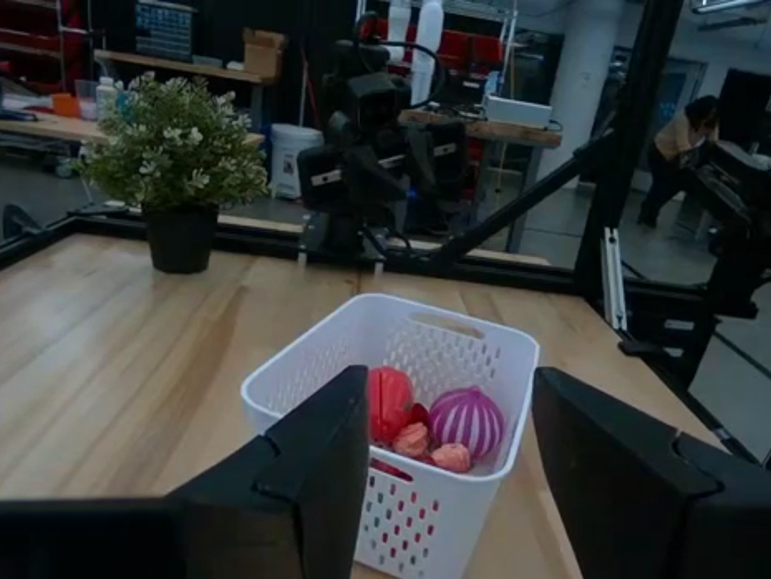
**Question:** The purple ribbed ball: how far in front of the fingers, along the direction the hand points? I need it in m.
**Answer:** 0.239

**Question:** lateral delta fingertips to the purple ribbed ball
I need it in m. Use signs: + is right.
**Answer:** +0.033

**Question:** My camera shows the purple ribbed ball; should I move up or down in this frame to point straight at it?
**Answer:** down

